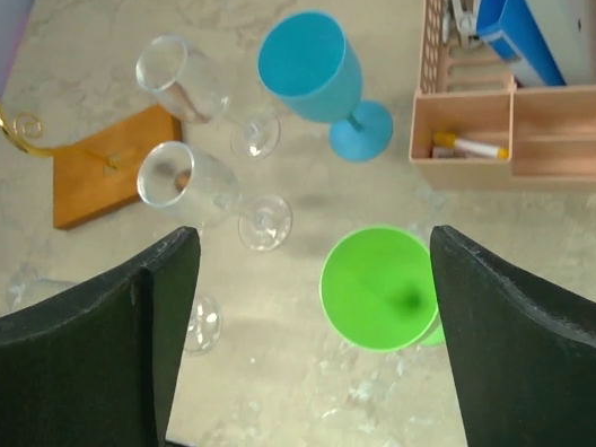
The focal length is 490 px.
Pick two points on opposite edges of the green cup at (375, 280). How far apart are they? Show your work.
Real size ≈ 8.8 cm
Opposite edges: (367, 229), (387, 350)
Size in the image = √((387 − 367)² + (350 − 229)²) = 123 px
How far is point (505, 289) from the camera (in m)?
0.093
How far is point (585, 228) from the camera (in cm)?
43.8
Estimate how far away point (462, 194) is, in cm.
49.0
